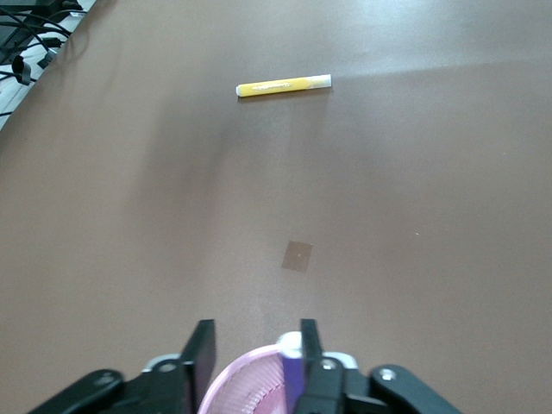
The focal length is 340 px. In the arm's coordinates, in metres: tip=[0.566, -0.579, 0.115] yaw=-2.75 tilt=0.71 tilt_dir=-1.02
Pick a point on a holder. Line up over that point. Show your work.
Holder: pixel (250, 388)
Spot straight below the gripper: (269, 351)
Offset right in the picture ≈ -0.014 m
Offset up in the picture ≈ -0.017 m
Picture right, in the arm's axes = (cos(yaw), sin(yaw)) = (cos(-2.75), sin(-2.75)) = (-0.924, -0.382)
Picture up, in the arm's axes = (-sin(yaw), cos(yaw)) = (0.382, -0.924)
Move = offset right × picture right + offset up × picture up = -0.014 × (-0.924, -0.382) + (-0.017) × (0.382, -0.924) = (0.006, 0.021) m
New position = tip + move = (0.566, -0.579) + (0.006, 0.021) = (0.572, -0.558) m
Length of the move = √(0.006² + 0.021²) = 0.022 m
Lined up to begin with (within 0.02 m)? 0.022 ≥ 0.02, so no
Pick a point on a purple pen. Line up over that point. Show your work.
Purple pen: pixel (292, 380)
Spot straight below the gripper: (269, 351)
Offset right in the picture ≈ 0.014 m
Offset up in the picture ≈ -0.018 m
Picture right, in the arm's axes = (cos(yaw), sin(yaw)) = (cos(-2.75), sin(-2.75)) = (-0.924, -0.382)
Picture up, in the arm's axes = (-sin(yaw), cos(yaw)) = (0.382, -0.924)
Move = offset right × picture right + offset up × picture up = 0.014 × (-0.924, -0.382) + (-0.018) × (0.382, -0.924) = (-0.020, 0.011) m
New position = tip + move = (0.566, -0.579) + (-0.020, 0.011) = (0.546, -0.568) m
Length of the move = √((-0.020)² + 0.011²) = 0.023 m
Lined up to begin with (within 0.02 m)? 0.023 ≥ 0.02, so no
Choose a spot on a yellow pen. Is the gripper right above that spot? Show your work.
Yellow pen: pixel (284, 85)
Spot straight below the gripper: (269, 351)
Offset right in the picture ≈ 0.007 m
Offset up in the picture ≈ 0.366 m
Picture right, in the arm's axes = (cos(yaw), sin(yaw)) = (cos(-2.75), sin(-2.75)) = (-0.924, -0.382)
Picture up, in the arm's axes = (-sin(yaw), cos(yaw)) = (0.382, -0.924)
Move = offset right × picture right + offset up × picture up = 0.007 × (-0.924, -0.382) + 0.366 × (0.382, -0.924) = (0.133, -0.341) m
New position = tip + move = (0.566, -0.579) + (0.133, -0.341) = (0.699, -0.920) m
Length of the move = √(0.133² + (-0.341)²) = 0.366 m
Lined up (within 0.02 m)? 0.366 ≥ 0.02, so no
